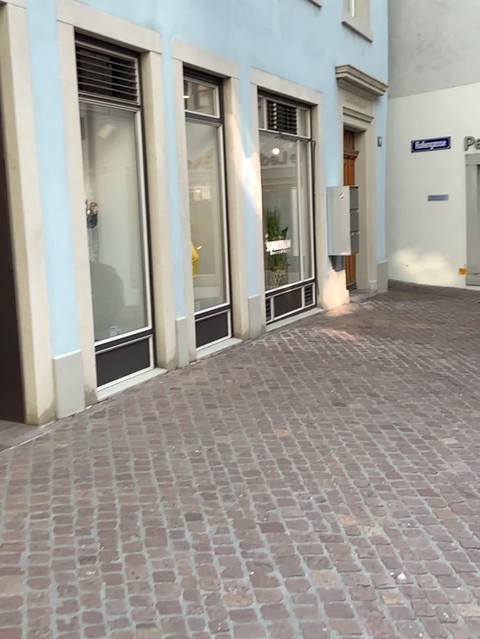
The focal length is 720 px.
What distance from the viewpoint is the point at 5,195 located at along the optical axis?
14.4 ft

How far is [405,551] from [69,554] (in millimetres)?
1371

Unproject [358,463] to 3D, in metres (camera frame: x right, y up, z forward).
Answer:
(0.65, -0.80, 4.02)

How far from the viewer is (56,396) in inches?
187

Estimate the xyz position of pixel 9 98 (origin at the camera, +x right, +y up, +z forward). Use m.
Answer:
(-1.42, 1.36, 4.29)

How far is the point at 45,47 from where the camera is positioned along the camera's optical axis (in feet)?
14.9

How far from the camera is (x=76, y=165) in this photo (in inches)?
190

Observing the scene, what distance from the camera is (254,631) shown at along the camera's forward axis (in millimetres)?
2445

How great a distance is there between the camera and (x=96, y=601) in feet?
8.40

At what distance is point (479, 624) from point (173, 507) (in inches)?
55.1

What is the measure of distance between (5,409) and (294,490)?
2.07m

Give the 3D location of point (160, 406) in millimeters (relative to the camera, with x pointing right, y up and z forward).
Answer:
(-552, -602, 4984)

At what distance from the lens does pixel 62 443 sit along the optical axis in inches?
166

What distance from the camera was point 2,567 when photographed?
276cm

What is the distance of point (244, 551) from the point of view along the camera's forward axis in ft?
9.76
